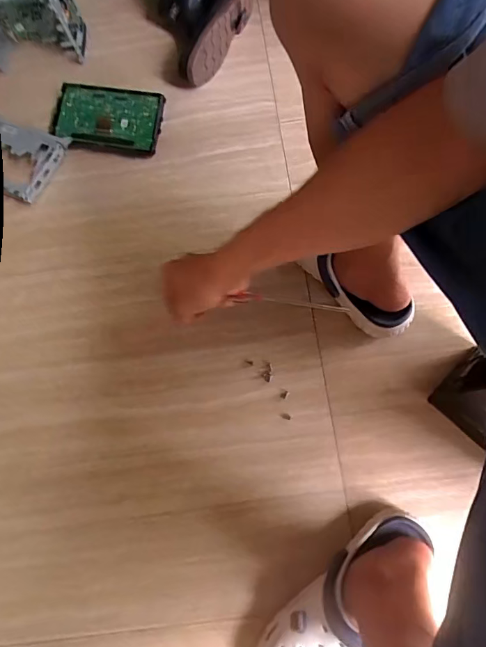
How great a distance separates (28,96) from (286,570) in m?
0.91

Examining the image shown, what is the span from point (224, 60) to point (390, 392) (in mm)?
644

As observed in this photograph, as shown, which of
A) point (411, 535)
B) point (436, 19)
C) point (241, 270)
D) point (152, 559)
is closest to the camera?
point (436, 19)

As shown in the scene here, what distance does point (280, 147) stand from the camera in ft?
2.46

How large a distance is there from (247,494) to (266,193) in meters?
0.49

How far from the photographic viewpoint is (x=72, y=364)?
0.68 metres

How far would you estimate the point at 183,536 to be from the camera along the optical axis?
0.59 m

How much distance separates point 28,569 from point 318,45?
714 mm

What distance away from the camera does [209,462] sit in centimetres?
61.7

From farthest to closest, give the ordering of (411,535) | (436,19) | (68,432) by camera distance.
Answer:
(68,432) → (411,535) → (436,19)

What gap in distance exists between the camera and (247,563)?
22.66 inches

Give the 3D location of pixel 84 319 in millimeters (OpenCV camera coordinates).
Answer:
(-257, -6, 690)

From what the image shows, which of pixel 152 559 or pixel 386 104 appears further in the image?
pixel 152 559

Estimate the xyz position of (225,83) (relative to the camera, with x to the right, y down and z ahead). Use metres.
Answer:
(-0.032, -0.439, 0.777)

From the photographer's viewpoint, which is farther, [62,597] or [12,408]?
[12,408]

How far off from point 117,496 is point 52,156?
57.8 centimetres

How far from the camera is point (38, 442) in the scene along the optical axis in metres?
0.65

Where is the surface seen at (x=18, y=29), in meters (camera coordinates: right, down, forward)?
(-0.422, -0.553, 0.800)

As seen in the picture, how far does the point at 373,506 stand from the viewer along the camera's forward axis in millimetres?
589

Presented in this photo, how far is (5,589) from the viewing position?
590 millimetres

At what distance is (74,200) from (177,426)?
434 millimetres

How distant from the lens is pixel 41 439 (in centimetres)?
64.6
